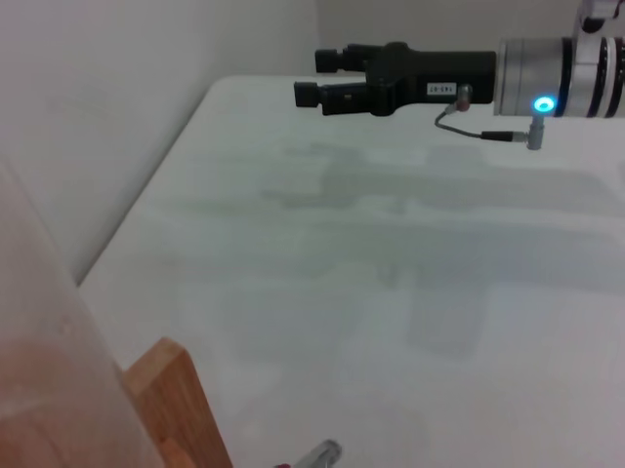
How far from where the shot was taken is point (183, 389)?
0.26 metres

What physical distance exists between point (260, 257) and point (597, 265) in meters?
0.30

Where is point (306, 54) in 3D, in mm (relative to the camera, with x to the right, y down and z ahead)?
(0, -336, 1101)

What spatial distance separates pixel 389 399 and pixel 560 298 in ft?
0.57

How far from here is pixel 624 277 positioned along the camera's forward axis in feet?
1.68

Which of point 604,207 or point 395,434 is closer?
point 395,434

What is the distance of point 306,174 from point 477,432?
32.9 cm

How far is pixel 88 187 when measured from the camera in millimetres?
580

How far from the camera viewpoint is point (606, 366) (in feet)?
1.49

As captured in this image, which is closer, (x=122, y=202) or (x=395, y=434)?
(x=395, y=434)

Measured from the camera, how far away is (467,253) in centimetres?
54.6

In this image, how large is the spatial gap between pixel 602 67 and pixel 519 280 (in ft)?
0.62

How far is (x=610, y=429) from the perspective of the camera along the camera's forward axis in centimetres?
41.7

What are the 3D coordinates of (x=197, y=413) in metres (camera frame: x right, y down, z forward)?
(-0.050, 0.082, 0.277)

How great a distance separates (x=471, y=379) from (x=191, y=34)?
0.52 meters

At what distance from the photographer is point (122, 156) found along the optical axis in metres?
0.63

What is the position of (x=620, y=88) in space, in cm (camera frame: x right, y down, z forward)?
(21.5, -10.1, 41.1)

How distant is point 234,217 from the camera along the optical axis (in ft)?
1.99

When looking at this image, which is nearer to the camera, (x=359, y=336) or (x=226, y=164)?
(x=359, y=336)

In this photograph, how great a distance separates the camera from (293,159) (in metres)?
0.67

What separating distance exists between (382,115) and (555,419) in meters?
0.26
